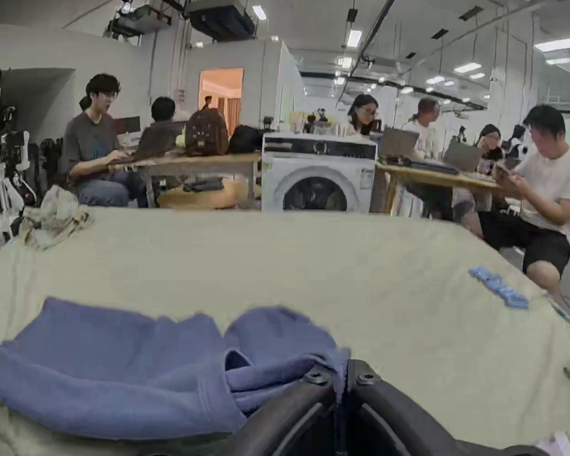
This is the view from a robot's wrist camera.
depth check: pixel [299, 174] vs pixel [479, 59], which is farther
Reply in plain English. Pixel [479, 59], it's more distant.
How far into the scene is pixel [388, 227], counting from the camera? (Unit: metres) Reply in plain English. It's 0.81 meters away.
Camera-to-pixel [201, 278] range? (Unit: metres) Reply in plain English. It's roughly 0.53 meters from the lens.
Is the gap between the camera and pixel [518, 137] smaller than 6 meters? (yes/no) Yes
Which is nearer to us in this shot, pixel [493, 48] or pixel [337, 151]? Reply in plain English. Pixel [337, 151].
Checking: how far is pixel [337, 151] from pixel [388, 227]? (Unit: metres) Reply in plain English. Best guess: 0.56 meters.
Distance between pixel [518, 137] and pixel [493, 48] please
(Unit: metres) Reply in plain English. Straight line: 3.54 meters.
